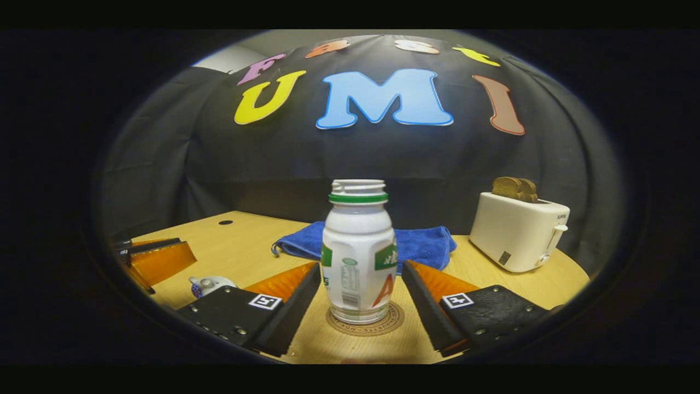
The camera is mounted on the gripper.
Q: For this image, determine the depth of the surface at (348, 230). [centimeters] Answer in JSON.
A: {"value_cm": 12.0}
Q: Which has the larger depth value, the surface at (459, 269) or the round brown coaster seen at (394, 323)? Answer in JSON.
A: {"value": "surface at (459, 269)"}
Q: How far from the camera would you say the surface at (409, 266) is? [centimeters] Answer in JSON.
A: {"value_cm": 13.6}
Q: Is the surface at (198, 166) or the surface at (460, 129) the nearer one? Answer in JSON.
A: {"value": "surface at (460, 129)"}
